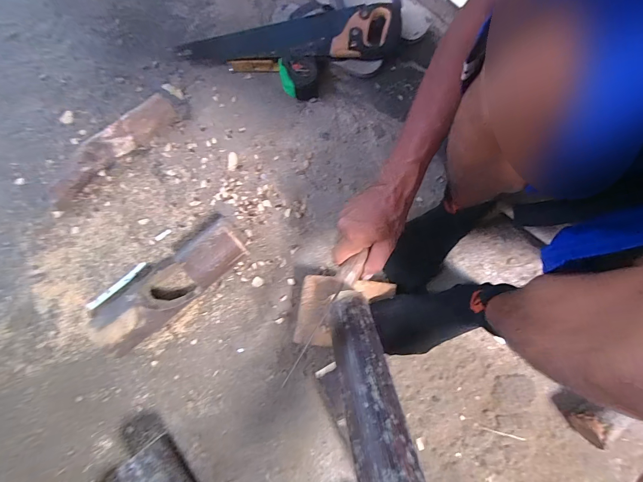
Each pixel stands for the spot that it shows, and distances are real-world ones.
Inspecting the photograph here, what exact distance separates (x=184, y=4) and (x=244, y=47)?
19.1cm

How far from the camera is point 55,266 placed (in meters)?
0.563

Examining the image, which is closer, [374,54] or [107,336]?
[107,336]

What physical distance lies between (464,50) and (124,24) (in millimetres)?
703

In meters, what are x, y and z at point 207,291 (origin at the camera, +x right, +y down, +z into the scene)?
(-0.205, 0.092, 0.562)

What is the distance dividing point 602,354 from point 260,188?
1.753ft

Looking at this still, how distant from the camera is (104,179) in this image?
60.0cm

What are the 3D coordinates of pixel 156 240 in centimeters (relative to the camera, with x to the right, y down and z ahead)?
(-30.6, -0.1, 58.0)

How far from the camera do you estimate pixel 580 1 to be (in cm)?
15.2

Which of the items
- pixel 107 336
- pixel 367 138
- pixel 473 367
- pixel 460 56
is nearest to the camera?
pixel 460 56

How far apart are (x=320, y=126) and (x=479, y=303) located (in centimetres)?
43.2

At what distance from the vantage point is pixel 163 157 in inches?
24.09

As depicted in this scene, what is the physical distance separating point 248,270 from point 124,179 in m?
0.302

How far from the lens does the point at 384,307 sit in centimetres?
49.3

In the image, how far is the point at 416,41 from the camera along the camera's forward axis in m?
0.642

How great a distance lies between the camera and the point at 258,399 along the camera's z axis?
523 millimetres

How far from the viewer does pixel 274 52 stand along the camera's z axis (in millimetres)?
619

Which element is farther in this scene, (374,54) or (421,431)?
(374,54)

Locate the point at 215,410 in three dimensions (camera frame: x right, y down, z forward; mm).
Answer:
(-176, 281, 519)

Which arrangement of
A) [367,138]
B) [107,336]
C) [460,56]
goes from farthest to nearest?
1. [367,138]
2. [107,336]
3. [460,56]

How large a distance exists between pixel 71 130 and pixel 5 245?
243mm

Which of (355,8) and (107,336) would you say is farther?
(355,8)

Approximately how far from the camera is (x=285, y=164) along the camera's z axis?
616mm
